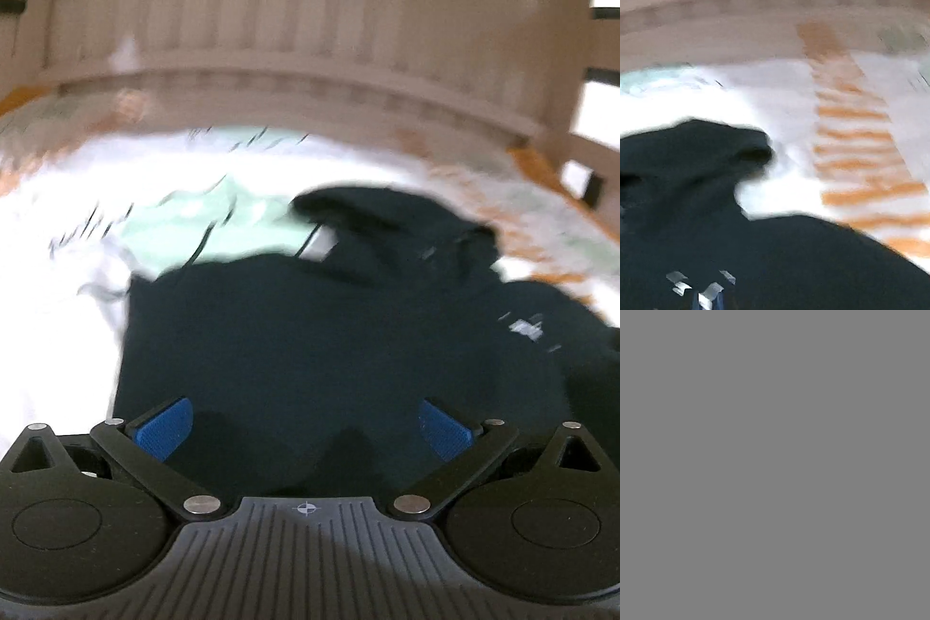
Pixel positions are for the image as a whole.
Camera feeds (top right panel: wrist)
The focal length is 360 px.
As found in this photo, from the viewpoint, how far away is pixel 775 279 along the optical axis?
0.224 metres

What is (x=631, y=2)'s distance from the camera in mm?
1027

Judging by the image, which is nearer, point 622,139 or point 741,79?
point 622,139

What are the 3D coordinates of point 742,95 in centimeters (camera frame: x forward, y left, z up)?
(57.5, 5.0, 9.8)

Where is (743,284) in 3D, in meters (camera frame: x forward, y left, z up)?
(0.225, 0.020, -0.085)

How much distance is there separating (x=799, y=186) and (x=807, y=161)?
0.160 ft

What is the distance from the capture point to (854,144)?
1.368 ft

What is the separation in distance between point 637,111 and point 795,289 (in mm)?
471

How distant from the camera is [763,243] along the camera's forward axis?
255mm

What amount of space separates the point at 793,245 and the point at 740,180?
103 millimetres

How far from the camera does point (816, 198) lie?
0.331 metres

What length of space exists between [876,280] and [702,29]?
98.1cm

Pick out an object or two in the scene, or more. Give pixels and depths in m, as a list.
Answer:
- hoodie (752, 265): 0.238 m

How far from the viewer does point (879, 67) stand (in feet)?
2.249

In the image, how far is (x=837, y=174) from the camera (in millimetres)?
363

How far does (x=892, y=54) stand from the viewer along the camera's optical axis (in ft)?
2.497

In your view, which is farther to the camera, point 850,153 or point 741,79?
point 741,79

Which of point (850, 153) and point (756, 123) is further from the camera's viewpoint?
point (756, 123)
